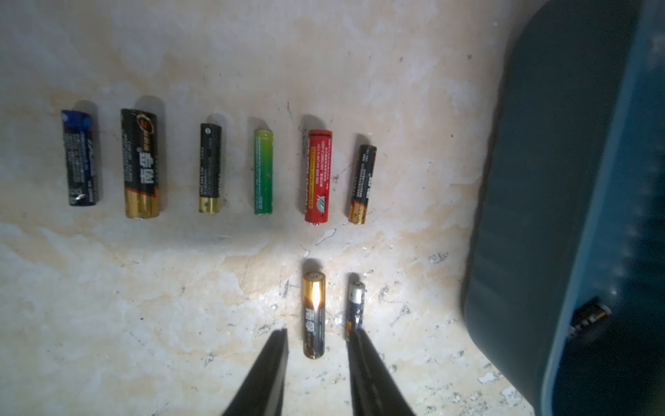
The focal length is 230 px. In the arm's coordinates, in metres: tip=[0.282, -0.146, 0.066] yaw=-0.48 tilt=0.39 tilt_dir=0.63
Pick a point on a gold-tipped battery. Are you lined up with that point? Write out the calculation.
Gold-tipped battery: pixel (313, 306)
Spot straight below the gripper: (311, 291)
Error right in the image ~ 0.001 m
Error up in the image ~ -0.009 m
Image right, in the arm's axes = (cos(yaw), sin(yaw)) = (cos(-0.48), sin(-0.48)) = (0.887, -0.462)
Image up, in the arm's axes = (-sin(yaw), cos(yaw)) = (0.462, 0.887)
Move = error right * image right + error up * image up = 0.001 * (0.887, -0.462) + (-0.009) * (0.462, 0.887) = (-0.003, -0.008) m
New position = tip + move = (0.282, -0.146) + (-0.003, -0.008) = (0.279, -0.154) m
Distance to move = sqrt((-0.003)**2 + (-0.008)**2) = 0.009 m
Lined up (within 0.02 m)? 0.009 < 0.02, so yes
